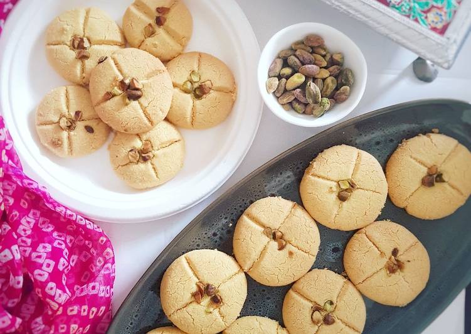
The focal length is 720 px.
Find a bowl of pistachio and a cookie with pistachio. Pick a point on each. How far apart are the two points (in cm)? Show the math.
Bowl of pistachio: pixel (312, 75), depth ≈ 49.0 cm
Cookie with pistachio: pixel (276, 241), depth ≈ 48.6 cm
Offset in the image plane ≈ 11.5 cm
Depth offset = 49.0 - 48.6 = 0.4 cm
Total distance = √(offset in the image plane² + depth offset²) = √(11.5² + 0.4²) = 11.5 cm
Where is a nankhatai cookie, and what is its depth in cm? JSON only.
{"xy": [343, 188], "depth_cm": 48.6}
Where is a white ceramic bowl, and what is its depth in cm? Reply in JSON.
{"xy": [334, 47], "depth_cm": 49.5}
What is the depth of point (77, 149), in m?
0.503
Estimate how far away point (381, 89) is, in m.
0.522
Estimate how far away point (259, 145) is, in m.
0.523
